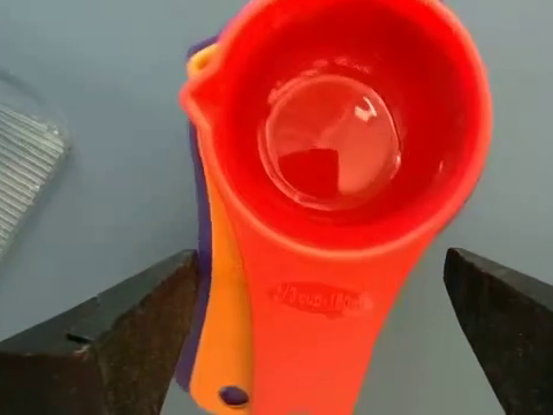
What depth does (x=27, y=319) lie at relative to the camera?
0.18 metres

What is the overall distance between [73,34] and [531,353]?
0.669ft

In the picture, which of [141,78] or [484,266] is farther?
[141,78]

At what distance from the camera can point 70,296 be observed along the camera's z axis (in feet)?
0.58

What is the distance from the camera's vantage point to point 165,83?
0.563 ft

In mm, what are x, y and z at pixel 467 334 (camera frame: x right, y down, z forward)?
(50, 33, 94)

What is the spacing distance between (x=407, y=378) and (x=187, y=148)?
0.15m

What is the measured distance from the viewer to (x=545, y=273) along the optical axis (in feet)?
0.56

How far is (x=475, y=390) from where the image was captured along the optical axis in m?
0.17

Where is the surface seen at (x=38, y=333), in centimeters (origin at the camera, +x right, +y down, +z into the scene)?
(-3.9, 2.1, 6.3)

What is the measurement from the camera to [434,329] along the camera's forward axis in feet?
0.57

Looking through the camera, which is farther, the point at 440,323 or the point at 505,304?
the point at 440,323

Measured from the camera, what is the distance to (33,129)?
17.4 cm

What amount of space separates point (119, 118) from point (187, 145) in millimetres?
33

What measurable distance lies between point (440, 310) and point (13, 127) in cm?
21.4

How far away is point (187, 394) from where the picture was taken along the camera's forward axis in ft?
0.58

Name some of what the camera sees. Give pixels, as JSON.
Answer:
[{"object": "orange cup", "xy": [225, 334]}]

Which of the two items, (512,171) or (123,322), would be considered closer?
(123,322)
